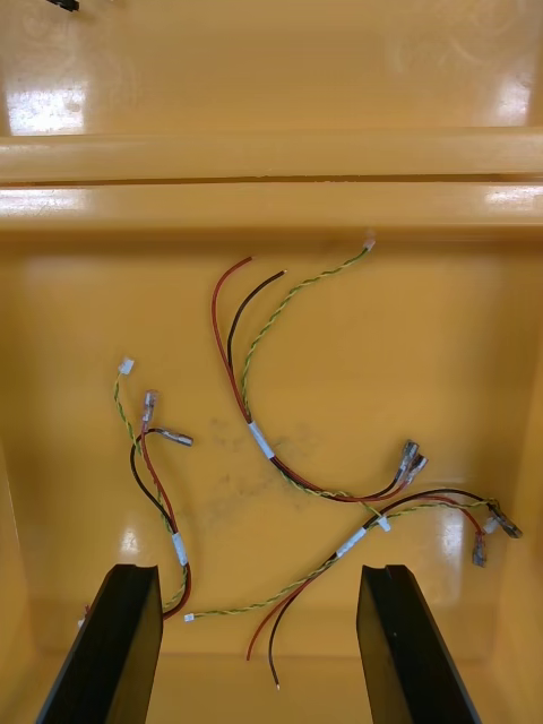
### what is the distance from camera to the point at 62,620 minus the distance to the point at 508,389
[A] 33mm
[B] 48mm
[B] 48mm

### What's the depth of the point at 178,97 in this frame?
[A] 302mm
[B] 442mm
[C] 207mm
[D] 646mm
[C] 207mm

### Can you tell if the point at 457,182 is closer to the camera than the point at 485,243?
[A] No
[B] Yes
[B] Yes

### Relative to the point at 110,251, how far back does the point at 307,517 sit?
[A] 79mm
[B] 39mm
[B] 39mm

